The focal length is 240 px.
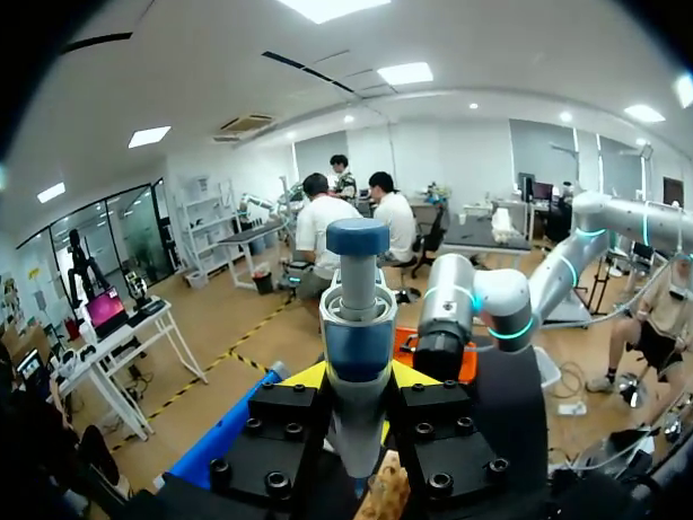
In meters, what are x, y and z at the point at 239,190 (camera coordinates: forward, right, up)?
(4.863, -2.400, 1.592)

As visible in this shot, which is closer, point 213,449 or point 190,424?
point 213,449

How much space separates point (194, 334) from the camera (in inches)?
89.42

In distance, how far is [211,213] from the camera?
13.974 feet

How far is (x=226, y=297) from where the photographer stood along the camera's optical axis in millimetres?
3139

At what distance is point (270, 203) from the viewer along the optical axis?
2767 millimetres

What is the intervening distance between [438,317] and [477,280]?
12.0 cm

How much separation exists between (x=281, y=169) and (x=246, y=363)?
5.332 metres

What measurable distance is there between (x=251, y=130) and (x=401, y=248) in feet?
11.983

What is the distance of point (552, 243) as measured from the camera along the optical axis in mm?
3411

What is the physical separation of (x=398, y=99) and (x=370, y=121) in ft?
4.994

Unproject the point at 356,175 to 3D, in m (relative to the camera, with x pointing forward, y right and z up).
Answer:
(5.533, 0.219, 2.045)

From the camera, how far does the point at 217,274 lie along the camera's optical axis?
13.479 ft

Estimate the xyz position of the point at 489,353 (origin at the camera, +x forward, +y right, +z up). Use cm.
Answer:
(60.6, 44.1, -28.6)

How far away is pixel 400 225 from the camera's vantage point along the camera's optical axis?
210.2 centimetres

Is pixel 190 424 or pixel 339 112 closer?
pixel 190 424

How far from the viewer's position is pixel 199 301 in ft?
10.174

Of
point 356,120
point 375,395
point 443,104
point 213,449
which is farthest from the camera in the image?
point 356,120

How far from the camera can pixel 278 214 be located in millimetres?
2755

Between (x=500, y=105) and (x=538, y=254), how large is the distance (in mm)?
2663

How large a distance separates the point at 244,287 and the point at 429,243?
266.8 centimetres

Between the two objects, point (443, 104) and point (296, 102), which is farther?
point (443, 104)

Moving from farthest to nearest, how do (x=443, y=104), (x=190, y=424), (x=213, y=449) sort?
(x=443, y=104)
(x=190, y=424)
(x=213, y=449)
